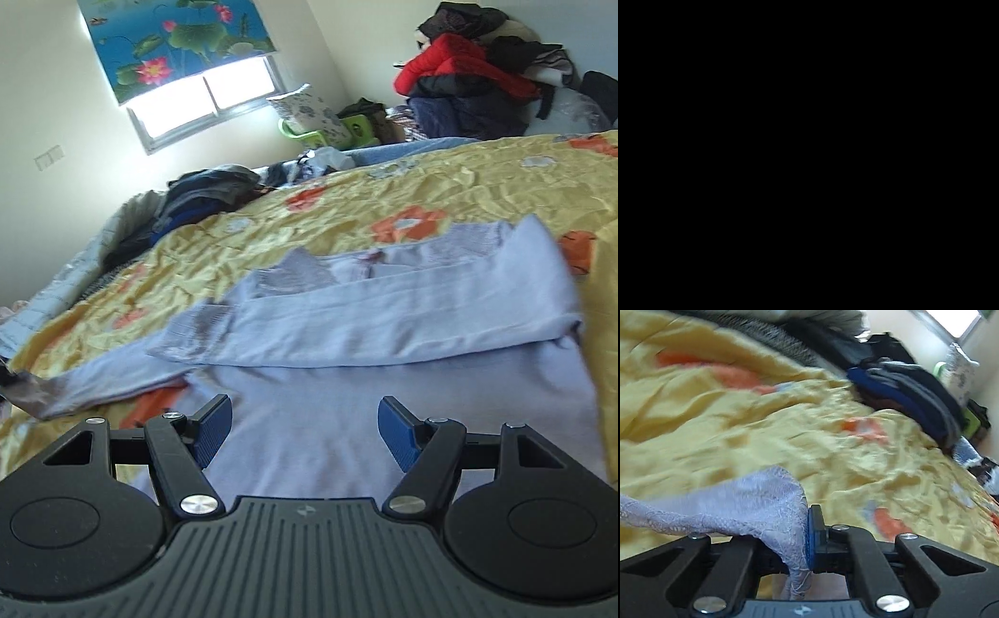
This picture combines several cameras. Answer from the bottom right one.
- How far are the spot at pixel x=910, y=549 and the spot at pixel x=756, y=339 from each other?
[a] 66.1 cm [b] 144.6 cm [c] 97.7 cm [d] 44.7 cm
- [a] 66.1 cm
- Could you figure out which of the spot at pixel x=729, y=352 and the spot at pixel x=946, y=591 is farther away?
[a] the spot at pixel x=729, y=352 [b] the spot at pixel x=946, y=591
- [a] the spot at pixel x=729, y=352
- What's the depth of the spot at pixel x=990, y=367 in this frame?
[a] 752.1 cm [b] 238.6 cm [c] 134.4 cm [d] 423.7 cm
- [b] 238.6 cm
